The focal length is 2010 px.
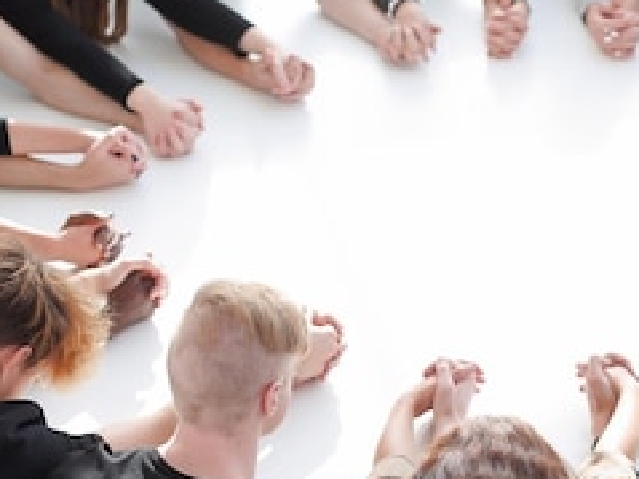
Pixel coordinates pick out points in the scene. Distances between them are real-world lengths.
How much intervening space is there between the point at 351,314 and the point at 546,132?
2.44ft

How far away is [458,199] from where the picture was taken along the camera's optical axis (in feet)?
12.6

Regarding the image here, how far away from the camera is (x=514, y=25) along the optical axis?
4340mm

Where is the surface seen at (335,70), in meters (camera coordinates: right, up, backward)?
(0.03, 0.36, -4.32)

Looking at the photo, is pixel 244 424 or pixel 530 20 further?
pixel 530 20

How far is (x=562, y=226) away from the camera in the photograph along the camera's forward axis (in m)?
3.73

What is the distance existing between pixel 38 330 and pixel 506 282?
0.99m

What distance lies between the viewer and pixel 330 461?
3.17 m

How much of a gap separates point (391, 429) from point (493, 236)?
2.37ft

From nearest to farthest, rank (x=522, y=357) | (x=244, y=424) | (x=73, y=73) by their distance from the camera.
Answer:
(x=244, y=424), (x=522, y=357), (x=73, y=73)

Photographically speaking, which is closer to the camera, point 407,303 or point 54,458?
point 54,458

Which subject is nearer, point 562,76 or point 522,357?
point 522,357

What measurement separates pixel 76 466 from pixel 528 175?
4.63 ft

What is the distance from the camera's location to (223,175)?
3.96 metres

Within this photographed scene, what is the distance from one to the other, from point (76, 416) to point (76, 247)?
446 mm

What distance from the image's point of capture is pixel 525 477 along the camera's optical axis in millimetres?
2626

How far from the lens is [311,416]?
10.7 feet

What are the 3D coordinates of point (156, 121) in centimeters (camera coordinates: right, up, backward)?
(-32, 23, -404)

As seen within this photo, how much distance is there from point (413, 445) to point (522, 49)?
4.90 feet

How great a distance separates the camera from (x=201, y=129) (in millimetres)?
4099

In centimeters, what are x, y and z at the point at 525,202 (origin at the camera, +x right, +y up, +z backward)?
(39, 7, -381)

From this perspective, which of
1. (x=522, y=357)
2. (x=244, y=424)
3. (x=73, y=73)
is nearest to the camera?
(x=244, y=424)

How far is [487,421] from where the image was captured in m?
2.71
